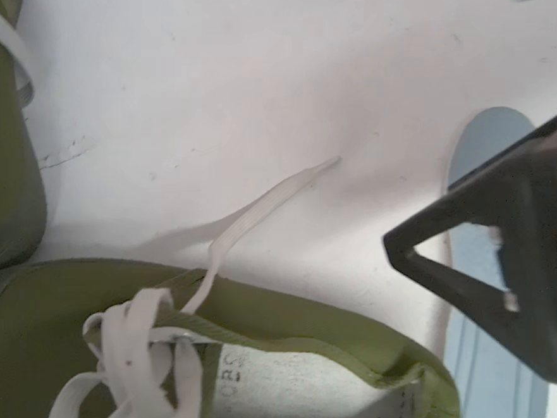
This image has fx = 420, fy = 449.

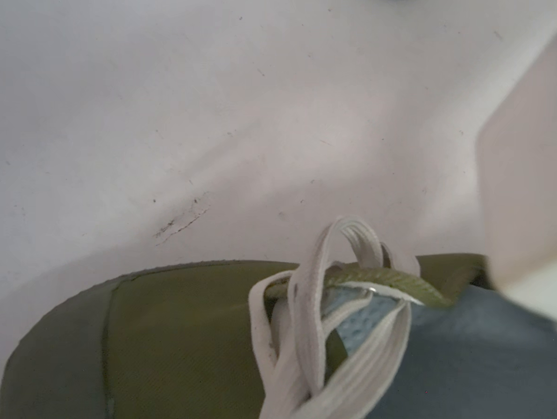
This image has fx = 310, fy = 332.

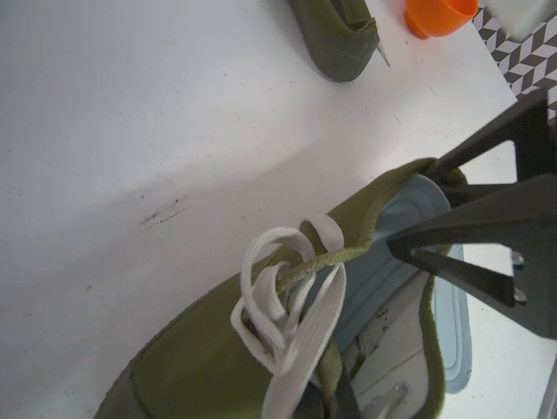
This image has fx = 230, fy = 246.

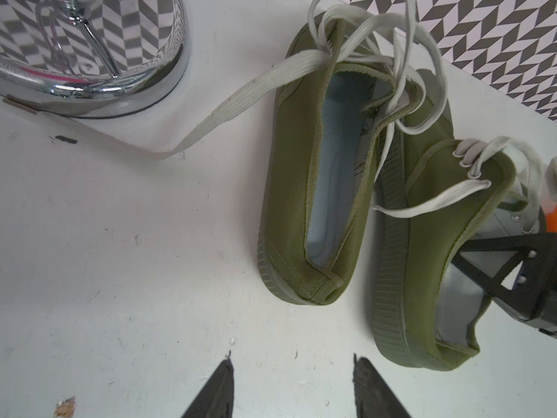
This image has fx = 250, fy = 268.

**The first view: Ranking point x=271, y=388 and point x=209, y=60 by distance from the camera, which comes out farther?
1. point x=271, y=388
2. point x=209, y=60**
2. point x=209, y=60

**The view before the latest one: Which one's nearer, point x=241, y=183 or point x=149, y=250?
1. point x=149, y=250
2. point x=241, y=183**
1. point x=149, y=250

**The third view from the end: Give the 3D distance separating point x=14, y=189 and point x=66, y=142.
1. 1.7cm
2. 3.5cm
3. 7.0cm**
2. 3.5cm

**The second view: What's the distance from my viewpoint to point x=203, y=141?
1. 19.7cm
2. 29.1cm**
1. 19.7cm

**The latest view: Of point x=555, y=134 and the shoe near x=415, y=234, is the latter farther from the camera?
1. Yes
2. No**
2. No

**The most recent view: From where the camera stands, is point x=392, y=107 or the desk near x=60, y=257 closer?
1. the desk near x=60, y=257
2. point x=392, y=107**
1. the desk near x=60, y=257

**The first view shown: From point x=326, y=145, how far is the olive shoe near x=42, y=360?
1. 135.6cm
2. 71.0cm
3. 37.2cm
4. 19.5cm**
4. 19.5cm

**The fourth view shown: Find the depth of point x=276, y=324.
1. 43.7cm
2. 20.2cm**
2. 20.2cm

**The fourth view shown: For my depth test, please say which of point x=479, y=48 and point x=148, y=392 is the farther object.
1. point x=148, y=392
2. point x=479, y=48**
2. point x=479, y=48

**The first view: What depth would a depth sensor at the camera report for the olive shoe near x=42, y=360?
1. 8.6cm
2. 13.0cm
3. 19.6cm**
3. 19.6cm

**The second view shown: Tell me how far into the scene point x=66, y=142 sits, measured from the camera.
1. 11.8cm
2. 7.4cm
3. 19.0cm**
3. 19.0cm

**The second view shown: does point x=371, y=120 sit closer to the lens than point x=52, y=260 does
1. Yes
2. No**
2. No

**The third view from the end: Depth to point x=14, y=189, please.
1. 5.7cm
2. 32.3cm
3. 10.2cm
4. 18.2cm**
4. 18.2cm

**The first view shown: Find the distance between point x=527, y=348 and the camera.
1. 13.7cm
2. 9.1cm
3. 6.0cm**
1. 13.7cm

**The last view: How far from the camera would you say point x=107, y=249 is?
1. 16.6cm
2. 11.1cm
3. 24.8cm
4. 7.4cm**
1. 16.6cm

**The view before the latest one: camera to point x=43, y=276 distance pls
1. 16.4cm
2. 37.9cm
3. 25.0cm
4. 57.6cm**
1. 16.4cm

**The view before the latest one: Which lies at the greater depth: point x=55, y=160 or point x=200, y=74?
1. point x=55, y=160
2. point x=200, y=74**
2. point x=200, y=74

